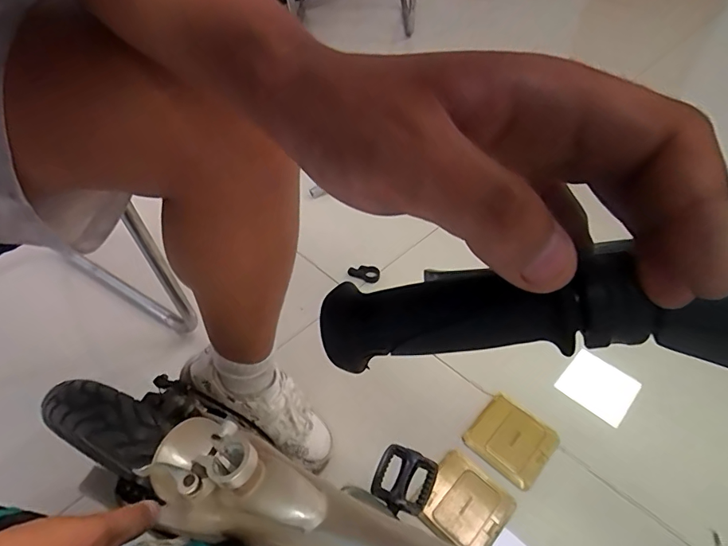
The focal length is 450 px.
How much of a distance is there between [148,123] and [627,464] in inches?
33.58

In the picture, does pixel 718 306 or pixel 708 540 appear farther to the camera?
pixel 708 540

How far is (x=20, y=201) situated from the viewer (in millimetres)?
377

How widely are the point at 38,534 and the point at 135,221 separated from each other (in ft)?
1.51

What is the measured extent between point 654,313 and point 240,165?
24.5 cm

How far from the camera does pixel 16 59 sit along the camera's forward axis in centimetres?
30.7

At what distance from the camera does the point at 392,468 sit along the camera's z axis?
63.4cm

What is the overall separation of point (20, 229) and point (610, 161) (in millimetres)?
479

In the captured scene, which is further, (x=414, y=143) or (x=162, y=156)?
(x=162, y=156)

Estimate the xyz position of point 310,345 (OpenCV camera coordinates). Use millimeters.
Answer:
(-106, 142, 887)

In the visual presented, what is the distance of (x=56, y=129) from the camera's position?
32.9 centimetres

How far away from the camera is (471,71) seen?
0.440 ft

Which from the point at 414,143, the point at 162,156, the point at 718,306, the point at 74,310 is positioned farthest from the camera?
the point at 74,310

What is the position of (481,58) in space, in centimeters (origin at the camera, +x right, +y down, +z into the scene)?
(3.6, -6.5, 13.7)

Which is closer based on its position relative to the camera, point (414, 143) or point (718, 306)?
point (414, 143)

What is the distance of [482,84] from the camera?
0.13 meters

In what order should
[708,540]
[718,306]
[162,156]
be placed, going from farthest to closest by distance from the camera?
[708,540] > [162,156] > [718,306]

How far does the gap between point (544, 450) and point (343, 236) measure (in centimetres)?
54.6

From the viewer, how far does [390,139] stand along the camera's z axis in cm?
12.3

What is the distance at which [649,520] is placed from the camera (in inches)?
25.92

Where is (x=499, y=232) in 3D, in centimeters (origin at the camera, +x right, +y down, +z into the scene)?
(3.6, -1.1, 12.0)

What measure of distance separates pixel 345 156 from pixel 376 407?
2.375 feet

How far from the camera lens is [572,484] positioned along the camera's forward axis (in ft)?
2.33
